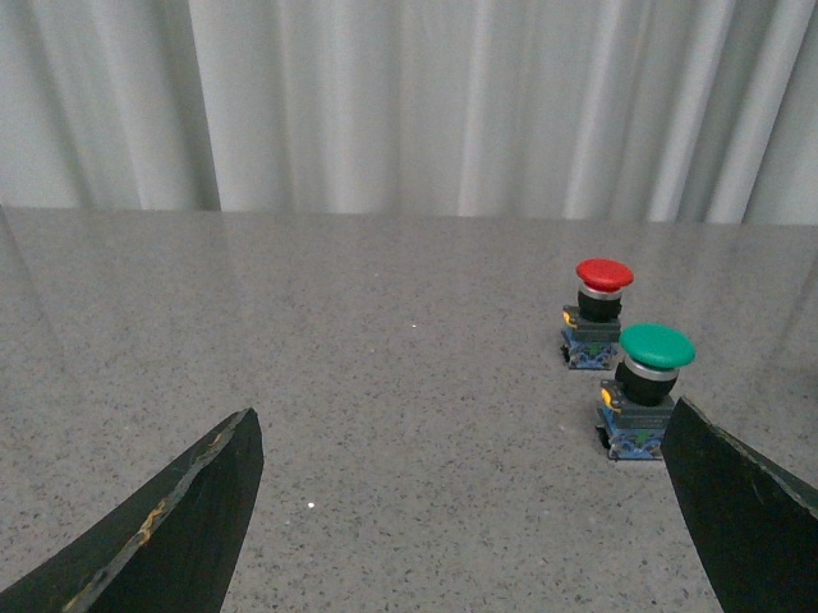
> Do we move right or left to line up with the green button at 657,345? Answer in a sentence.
Relative to my fingers, the green button at 657,345 is on my right.
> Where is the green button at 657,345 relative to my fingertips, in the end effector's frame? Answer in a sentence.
Move the gripper 4.7 in right, 3.1 in down and 5.6 in forward.
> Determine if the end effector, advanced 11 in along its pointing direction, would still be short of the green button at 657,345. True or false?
false
